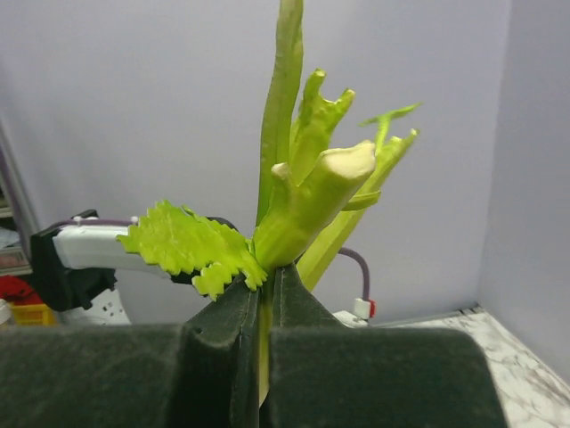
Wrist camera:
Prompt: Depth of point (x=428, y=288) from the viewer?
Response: approximately 93.1 centimeters

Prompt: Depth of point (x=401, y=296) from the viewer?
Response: approximately 92.7 centimeters

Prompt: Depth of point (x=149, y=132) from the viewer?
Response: approximately 69.9 centimeters

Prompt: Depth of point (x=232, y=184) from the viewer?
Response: approximately 76.1 centimeters

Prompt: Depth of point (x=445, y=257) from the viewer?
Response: approximately 90.2 centimeters

